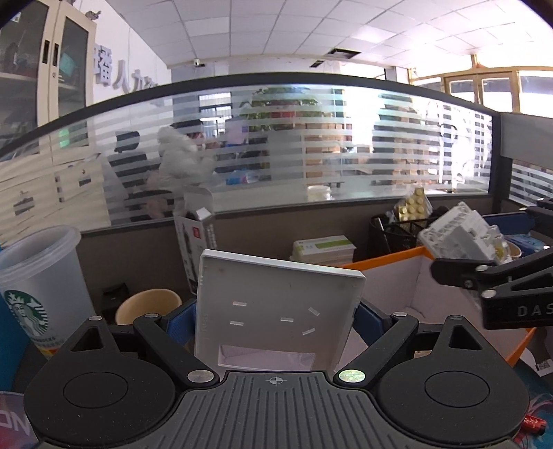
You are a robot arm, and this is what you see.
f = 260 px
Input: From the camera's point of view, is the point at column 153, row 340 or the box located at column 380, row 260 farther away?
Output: I'd go with the box located at column 380, row 260.
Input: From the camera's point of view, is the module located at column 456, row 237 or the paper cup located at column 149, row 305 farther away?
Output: I'd go with the paper cup.
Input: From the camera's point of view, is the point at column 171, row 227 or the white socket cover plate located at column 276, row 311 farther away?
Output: I'd go with the point at column 171, row 227.
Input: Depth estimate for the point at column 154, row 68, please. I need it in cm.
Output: Estimated at 288.3 centimetres.
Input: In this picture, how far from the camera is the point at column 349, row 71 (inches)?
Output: Close to 170.7 inches.
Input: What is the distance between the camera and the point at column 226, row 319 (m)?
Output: That's 0.125 metres.
